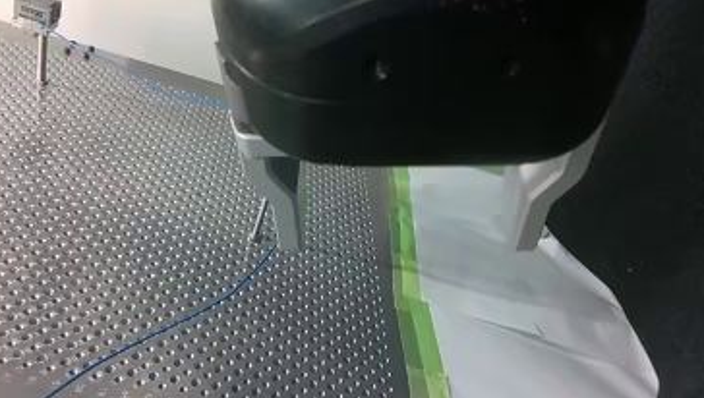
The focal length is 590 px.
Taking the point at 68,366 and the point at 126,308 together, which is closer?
the point at 68,366

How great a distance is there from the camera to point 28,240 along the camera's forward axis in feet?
2.12

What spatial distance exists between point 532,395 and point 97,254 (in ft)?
1.79

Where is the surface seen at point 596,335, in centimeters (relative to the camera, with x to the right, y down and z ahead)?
(37.0, 20.6, 88.0)

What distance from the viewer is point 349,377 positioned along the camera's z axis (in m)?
0.64

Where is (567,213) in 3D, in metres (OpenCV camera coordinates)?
(0.390, 0.026, 1.059)

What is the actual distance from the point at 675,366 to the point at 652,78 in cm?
44.4

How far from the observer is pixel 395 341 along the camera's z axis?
71.3cm

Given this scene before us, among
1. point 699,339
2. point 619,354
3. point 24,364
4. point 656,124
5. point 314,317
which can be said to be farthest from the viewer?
point 656,124

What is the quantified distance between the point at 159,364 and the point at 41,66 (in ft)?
1.74

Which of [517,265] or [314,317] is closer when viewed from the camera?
[314,317]

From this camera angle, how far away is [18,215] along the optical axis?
67.0cm

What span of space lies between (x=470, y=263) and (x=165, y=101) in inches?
21.95

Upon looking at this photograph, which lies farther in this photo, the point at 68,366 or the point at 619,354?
the point at 619,354

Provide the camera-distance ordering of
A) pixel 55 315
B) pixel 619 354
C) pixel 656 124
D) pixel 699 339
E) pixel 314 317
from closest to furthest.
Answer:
pixel 55 315
pixel 314 317
pixel 699 339
pixel 619 354
pixel 656 124

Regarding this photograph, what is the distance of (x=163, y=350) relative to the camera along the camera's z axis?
23.36 inches

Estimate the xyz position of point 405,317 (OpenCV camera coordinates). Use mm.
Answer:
(69, 154, 753)

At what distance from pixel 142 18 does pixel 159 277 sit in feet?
3.20

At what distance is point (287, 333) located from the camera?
664mm

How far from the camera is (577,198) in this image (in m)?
1.04

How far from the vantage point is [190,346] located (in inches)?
23.89

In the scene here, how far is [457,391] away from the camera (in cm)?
68.5

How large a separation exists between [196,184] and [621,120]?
0.69 meters
